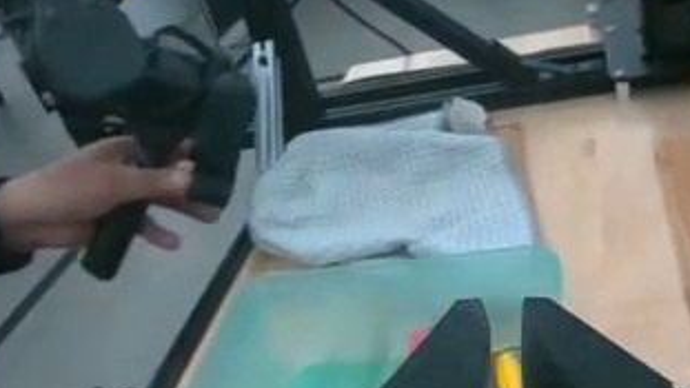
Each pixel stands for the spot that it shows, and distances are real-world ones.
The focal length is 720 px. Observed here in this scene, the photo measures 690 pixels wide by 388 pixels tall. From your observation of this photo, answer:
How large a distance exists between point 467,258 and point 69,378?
1807 mm

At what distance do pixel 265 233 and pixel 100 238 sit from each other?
0.14 meters

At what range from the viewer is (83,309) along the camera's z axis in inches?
88.30

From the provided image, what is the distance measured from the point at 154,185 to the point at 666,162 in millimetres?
364

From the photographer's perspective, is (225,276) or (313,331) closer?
(313,331)

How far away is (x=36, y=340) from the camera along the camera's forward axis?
85.30 inches

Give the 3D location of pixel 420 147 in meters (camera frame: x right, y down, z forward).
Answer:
(0.064, -0.039, 0.595)

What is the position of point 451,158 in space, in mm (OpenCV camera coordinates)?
(87, -29, 578)

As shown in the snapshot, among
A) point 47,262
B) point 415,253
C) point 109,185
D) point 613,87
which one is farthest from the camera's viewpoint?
point 47,262

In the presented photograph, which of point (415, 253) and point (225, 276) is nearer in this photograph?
point (415, 253)

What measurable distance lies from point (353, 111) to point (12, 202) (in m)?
0.35

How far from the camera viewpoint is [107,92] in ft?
1.24

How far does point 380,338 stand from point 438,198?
14.9 cm

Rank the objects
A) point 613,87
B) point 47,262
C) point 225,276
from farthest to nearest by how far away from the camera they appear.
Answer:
point 47,262 > point 613,87 > point 225,276

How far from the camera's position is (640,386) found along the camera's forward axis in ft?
0.23

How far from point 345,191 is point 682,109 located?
0.958ft

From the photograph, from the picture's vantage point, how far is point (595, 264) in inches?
17.76

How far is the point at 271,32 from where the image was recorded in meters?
0.68

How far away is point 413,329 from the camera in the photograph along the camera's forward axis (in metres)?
0.43

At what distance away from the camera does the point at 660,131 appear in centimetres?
55.9

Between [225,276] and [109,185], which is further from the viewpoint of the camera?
[225,276]

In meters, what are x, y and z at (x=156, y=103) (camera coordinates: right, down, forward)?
(-0.101, -0.050, 0.409)

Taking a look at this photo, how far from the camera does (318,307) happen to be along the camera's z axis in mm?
440
